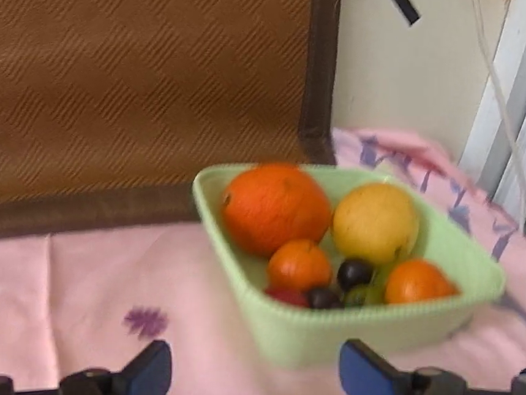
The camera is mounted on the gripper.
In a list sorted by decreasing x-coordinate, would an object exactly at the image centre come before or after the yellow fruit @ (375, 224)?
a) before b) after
b
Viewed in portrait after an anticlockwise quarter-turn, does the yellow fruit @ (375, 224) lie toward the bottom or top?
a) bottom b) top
b
